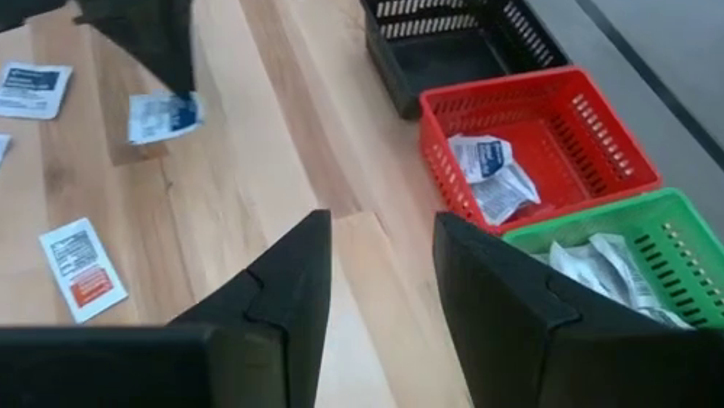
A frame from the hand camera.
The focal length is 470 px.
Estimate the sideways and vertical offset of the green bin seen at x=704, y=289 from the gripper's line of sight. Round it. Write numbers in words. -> twenty-four centimetres to the right, then fifteen centimetres down
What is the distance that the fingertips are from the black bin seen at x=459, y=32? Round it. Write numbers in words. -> thirty-nine centimetres
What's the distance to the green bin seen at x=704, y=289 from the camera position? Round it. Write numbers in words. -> thirty-two centimetres
